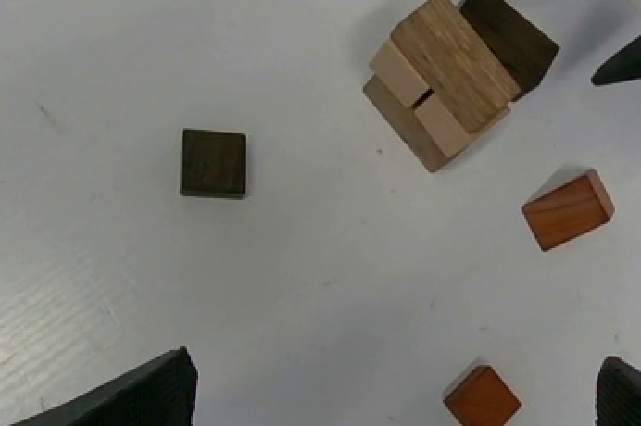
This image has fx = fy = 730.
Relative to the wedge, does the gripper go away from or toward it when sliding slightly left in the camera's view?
Away from.
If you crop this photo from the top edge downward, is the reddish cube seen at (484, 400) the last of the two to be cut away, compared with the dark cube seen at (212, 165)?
Yes.
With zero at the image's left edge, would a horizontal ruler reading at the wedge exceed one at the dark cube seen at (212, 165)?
Yes.
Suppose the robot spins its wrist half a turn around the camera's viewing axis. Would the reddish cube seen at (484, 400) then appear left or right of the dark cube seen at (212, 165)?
Left.
